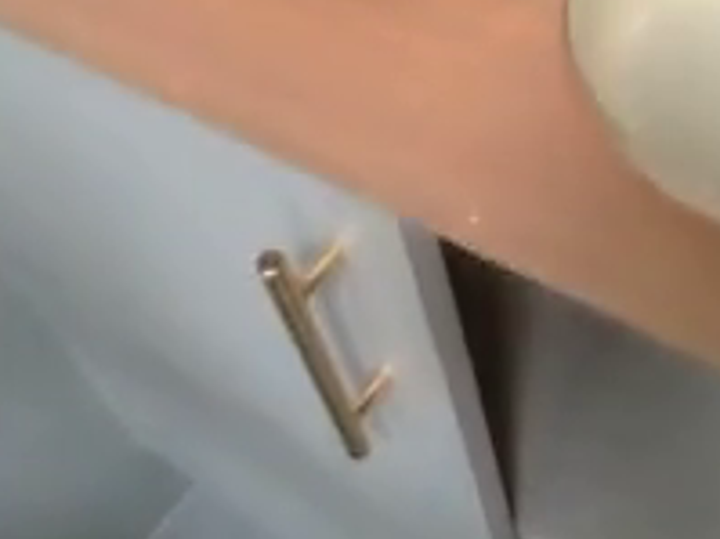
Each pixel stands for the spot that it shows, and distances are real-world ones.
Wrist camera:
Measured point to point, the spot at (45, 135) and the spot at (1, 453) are 451 millimeters apart.
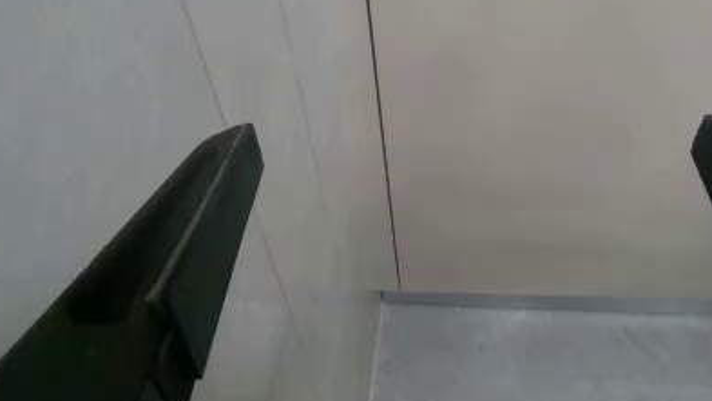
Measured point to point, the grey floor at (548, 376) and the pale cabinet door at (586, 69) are 434 millimeters apart.
